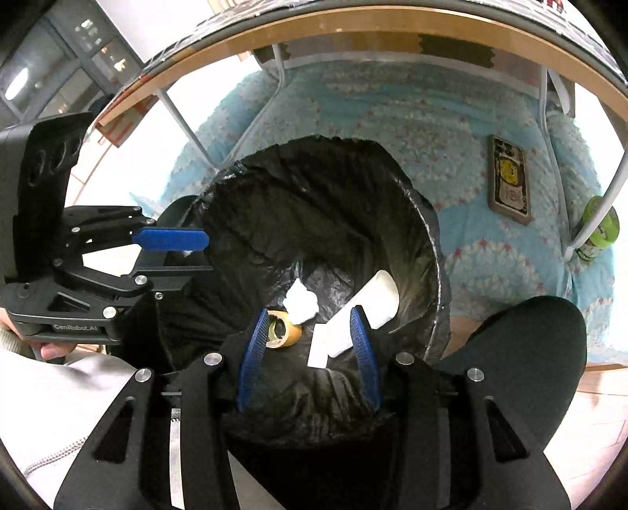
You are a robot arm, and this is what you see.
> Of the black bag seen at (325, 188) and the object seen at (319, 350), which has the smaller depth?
The black bag.
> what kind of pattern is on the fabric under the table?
a floral print
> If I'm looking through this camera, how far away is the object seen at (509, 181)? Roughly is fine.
Approximately 10 inches.
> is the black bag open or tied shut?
wide open
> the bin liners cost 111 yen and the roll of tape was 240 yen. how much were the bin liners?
the bin liners cost 111 yen.
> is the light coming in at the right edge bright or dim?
bright
